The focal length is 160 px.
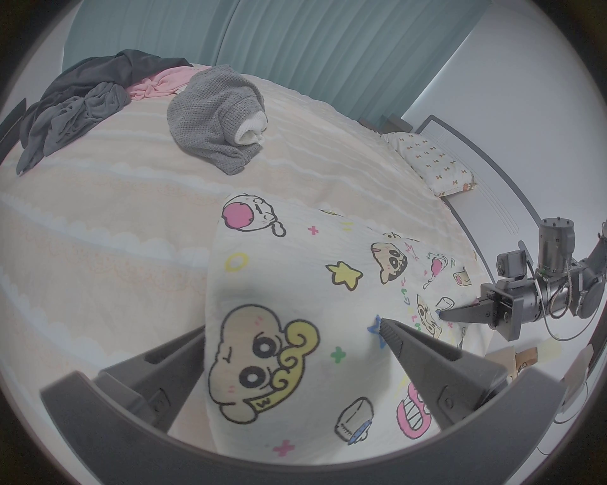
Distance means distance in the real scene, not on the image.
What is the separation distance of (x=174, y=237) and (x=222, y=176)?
0.087 m

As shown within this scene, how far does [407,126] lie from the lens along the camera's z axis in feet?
3.700

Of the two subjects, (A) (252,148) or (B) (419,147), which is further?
(B) (419,147)

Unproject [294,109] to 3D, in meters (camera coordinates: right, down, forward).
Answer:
(-0.023, -0.406, 0.414)

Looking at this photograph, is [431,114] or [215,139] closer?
[215,139]

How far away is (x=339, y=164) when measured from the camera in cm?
29.4

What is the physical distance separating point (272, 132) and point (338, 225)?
0.247 m

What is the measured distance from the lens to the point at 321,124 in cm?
42.6

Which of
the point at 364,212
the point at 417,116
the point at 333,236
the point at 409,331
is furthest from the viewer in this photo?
the point at 417,116

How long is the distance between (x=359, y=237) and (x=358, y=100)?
168.8 centimetres

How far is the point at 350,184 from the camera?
0.254 metres

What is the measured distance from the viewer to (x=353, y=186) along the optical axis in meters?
0.258

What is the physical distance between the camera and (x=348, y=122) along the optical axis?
2.569ft

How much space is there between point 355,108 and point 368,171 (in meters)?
1.417

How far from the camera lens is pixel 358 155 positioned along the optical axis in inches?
15.75

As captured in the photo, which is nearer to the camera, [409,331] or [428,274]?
[409,331]

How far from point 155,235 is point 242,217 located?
71 millimetres

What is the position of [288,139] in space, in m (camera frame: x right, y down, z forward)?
(-0.026, -0.188, 0.269)

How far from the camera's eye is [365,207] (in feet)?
0.777

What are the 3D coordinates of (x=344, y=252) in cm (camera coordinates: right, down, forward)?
(2.7, 0.7, 10.4)

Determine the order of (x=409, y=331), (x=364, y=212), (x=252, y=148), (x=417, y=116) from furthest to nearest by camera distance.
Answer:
(x=417, y=116)
(x=364, y=212)
(x=252, y=148)
(x=409, y=331)

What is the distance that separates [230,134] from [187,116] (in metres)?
0.053

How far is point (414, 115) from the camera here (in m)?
1.102
